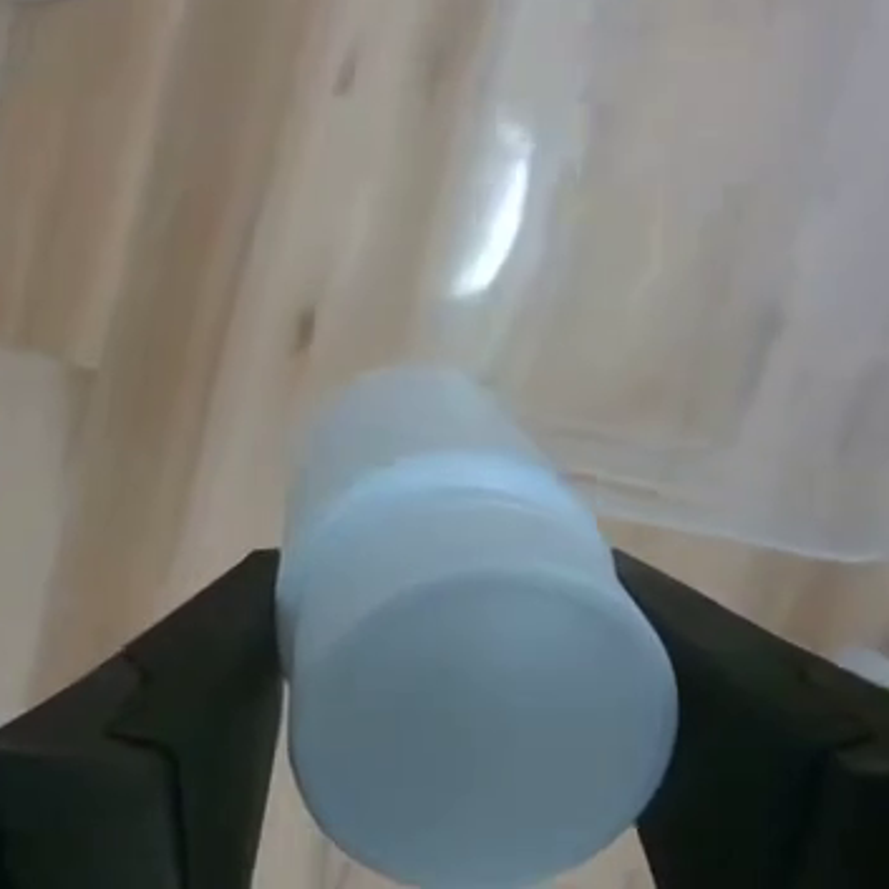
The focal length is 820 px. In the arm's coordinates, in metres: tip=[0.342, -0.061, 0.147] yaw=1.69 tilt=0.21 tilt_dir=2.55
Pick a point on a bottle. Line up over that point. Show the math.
Bottle: at (469, 651)
Going straight down, the gripper lands at: (436, 579)
Error right in the image ≈ -0.005 m (measured parallel to the ground, though from here the point appears right of the landing spot)
Error up in the image ≈ 0.007 m (measured parallel to the ground, though from here the point appears below the landing spot)
Image right, in the arm's axes = (cos(yaw), sin(yaw)) = (cos(1.69), sin(1.69)) = (-0.119, 0.993)
Image up, in the arm's axes = (-sin(yaw), cos(yaw)) = (-0.993, -0.119)
Move = error right * image right + error up * image up = -0.005 * (-0.119, 0.993) + 0.007 * (-0.993, -0.119) = (-0.006, -0.006) m
Target = tip + move = (0.342, -0.061) + (-0.006, -0.006) = (0.336, -0.067) m
Distance to move = sqrt((-0.006)^2 + (-0.006)^2) = 0.008 m
Lined up already (within 0.02 m)? 0.008 < 0.02, so yes
